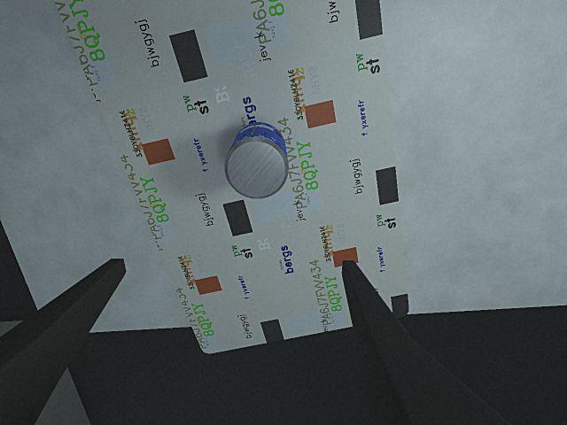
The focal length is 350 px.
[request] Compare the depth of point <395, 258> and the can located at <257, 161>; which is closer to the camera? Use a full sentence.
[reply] Point <395, 258> and the can located at <257, 161> differ in depth, and the closer of them is the can located at <257, 161>.
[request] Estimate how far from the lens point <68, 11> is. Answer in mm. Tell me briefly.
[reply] Point <68, 11> has a depth from the camera of 426 millimetres.
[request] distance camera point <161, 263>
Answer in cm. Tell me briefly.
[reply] From the lens, point <161, 263> is about 57.3 centimetres away.
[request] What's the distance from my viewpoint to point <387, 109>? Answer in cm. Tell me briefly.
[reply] Point <387, 109> sits 48.2 centimetres from the camera.
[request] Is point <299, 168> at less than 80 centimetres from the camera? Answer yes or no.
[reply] Yes
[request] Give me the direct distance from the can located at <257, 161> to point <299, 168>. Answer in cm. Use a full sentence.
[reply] distance from the can located at <257, 161> to point <299, 168> is roughly 13.0 centimetres
